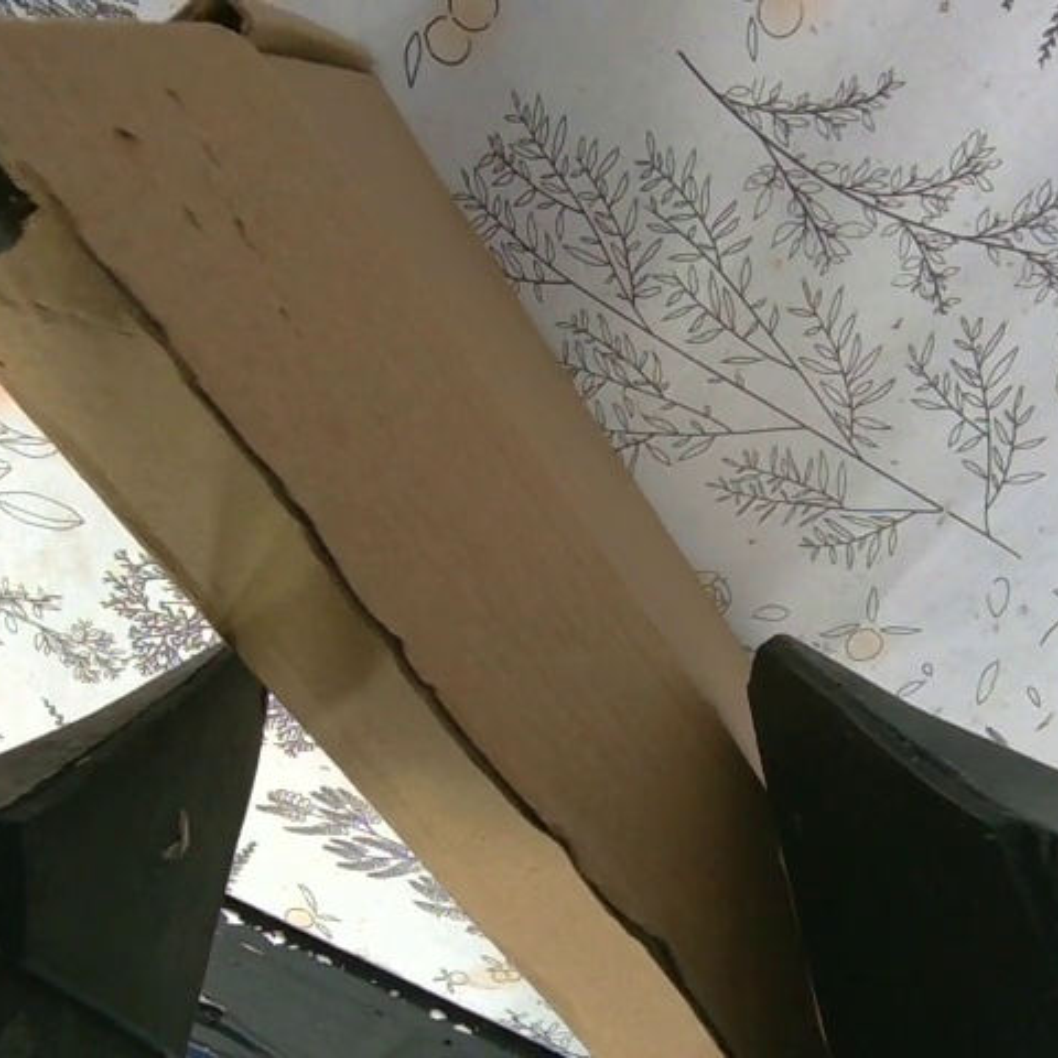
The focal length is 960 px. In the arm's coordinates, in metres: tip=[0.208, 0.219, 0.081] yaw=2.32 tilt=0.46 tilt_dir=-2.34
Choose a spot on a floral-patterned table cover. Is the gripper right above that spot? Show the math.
Floral-patterned table cover: at (966, 263)
Spot straight below the gripper: (518, 483)
Offset right in the image: about 0.094 m
Offset up in the image: about 0.049 m
Image right, in the arm's axes = (cos(yaw), sin(yaw)) = (cos(2.32), sin(2.32)) = (-0.681, 0.732)
Image up, in the arm's axes = (-sin(yaw), cos(yaw)) = (-0.732, -0.681)
Move = offset right * image right + offset up * image up = 0.094 * (-0.681, 0.732) + 0.049 * (-0.732, -0.681) = (-0.100, 0.035) m
Target = tip + move = (0.208, 0.219) + (-0.100, 0.035) = (0.108, 0.254) m
Length of the move = sqrt((-0.100)^2 + 0.035^2) = 0.106 m
Lined up (within 0.02 m)? 0.106 >= 0.02, so no
